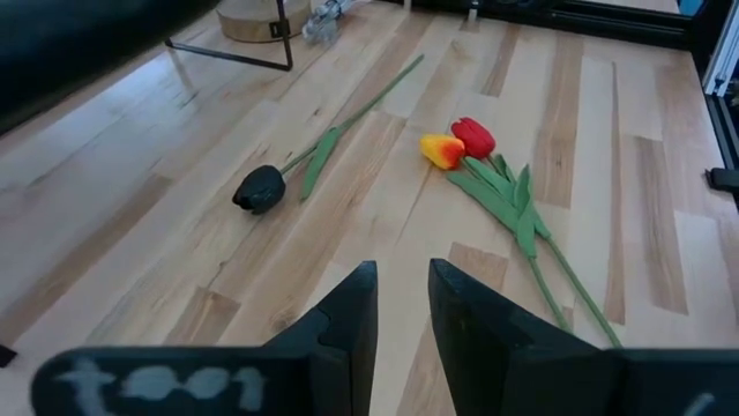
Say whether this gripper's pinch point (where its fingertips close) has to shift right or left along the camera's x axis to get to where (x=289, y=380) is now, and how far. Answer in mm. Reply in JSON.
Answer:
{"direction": "left", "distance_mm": 18}

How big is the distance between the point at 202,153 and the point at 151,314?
0.176 metres

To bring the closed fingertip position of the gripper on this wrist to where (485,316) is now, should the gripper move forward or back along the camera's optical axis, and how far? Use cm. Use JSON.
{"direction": "back", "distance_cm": 4.0}

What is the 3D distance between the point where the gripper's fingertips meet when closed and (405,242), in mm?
205

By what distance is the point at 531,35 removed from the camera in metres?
0.551

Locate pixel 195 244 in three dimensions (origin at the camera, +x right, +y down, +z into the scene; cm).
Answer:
(-14.7, 2.8, 31.1)

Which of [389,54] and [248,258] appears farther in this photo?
[389,54]

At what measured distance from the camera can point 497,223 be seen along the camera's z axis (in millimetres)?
326

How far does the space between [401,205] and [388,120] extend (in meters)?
0.124

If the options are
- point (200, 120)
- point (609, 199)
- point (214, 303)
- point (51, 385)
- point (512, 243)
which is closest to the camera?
point (51, 385)

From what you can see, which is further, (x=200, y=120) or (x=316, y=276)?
(x=200, y=120)

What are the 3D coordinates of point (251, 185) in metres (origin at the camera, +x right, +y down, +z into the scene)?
(-0.102, -0.022, 0.315)

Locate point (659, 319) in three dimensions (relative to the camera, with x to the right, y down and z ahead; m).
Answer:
(0.210, 0.079, 0.270)

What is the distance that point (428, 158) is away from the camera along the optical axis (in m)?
0.378

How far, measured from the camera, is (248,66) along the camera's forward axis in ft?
1.612

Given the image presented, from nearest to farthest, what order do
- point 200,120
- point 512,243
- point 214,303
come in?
point 214,303 → point 512,243 → point 200,120

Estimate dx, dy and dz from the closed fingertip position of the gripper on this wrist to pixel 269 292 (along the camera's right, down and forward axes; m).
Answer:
(-0.088, 0.043, 0.174)

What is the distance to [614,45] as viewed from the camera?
531 mm

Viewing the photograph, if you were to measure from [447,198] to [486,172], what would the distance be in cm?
4.2

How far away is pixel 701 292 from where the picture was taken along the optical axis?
28.4 cm

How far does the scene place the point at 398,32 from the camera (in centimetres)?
55.2

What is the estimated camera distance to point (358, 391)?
0.065 metres

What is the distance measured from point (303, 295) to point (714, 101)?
52.8cm

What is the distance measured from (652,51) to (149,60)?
0.699m

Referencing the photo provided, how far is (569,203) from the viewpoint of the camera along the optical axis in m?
0.341

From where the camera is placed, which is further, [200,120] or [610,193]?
[200,120]

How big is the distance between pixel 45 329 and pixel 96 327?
0.035 m
